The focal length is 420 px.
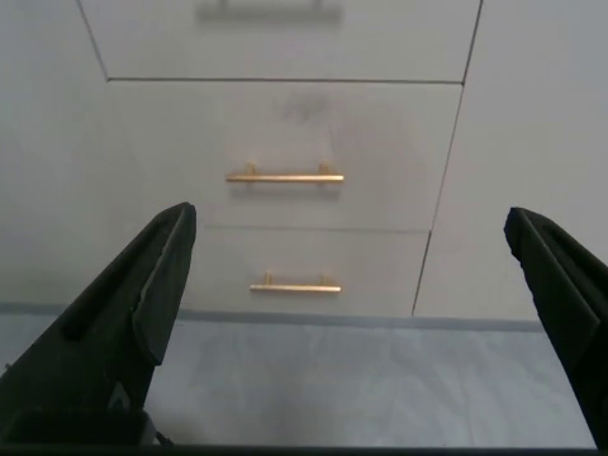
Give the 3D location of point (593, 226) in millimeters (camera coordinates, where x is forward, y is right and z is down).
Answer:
(594, 429, -3)

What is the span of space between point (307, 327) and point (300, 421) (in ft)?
0.620

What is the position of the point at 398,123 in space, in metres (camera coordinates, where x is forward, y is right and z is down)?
(0.493, 0.113, -0.125)

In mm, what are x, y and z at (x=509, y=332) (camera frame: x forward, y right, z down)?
(834, 423, 216)

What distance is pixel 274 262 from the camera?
68.5 cm

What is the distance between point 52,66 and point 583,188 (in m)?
0.679

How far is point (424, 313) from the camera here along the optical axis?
29.76 inches

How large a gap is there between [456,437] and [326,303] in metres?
0.325

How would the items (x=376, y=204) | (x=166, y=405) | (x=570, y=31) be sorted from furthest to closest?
(x=166, y=405)
(x=376, y=204)
(x=570, y=31)

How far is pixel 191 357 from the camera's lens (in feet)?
2.844

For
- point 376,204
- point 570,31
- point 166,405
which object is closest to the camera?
point 570,31

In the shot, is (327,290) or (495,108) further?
(327,290)

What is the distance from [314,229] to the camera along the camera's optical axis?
62.6 centimetres

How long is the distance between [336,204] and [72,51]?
361mm

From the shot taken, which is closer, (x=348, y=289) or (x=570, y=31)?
(x=570, y=31)

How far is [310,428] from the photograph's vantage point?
29.16 inches

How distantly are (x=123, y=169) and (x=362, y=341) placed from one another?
0.551 meters

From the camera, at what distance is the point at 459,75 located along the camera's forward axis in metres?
0.447

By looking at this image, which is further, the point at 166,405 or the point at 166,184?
the point at 166,405

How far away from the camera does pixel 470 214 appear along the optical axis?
0.586 meters

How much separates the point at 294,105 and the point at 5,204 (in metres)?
0.483

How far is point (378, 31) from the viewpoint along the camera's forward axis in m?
0.422

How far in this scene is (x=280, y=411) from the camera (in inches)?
30.32
